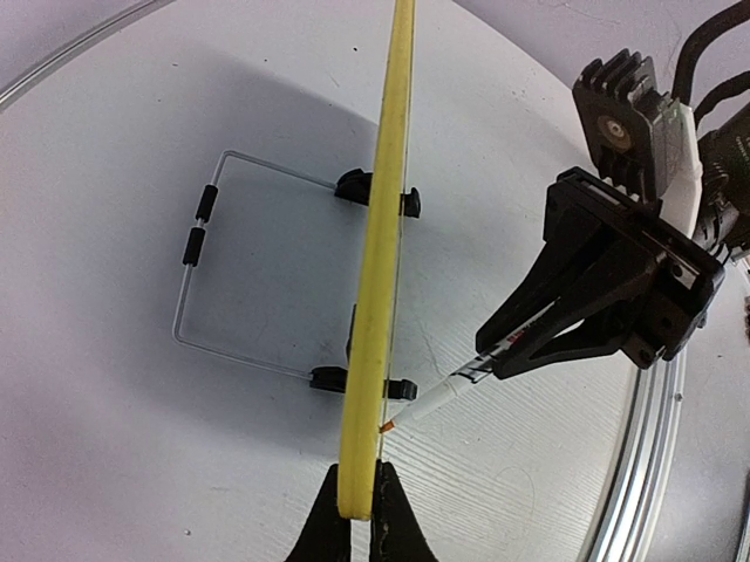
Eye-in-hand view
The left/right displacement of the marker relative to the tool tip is 4.7 centimetres right.
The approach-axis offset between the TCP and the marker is 6.7 centimetres.
